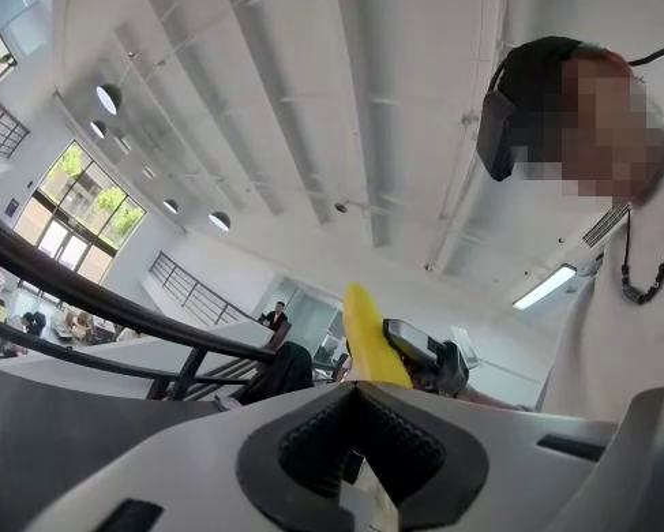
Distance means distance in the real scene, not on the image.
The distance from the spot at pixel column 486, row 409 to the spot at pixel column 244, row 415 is 4 in.
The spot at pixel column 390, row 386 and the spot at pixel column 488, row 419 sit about 2 in from each other.
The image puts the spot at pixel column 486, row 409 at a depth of 2 in.
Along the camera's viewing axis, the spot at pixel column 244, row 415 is 3 in out.
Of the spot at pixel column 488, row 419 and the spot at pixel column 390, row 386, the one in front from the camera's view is the spot at pixel column 488, row 419.
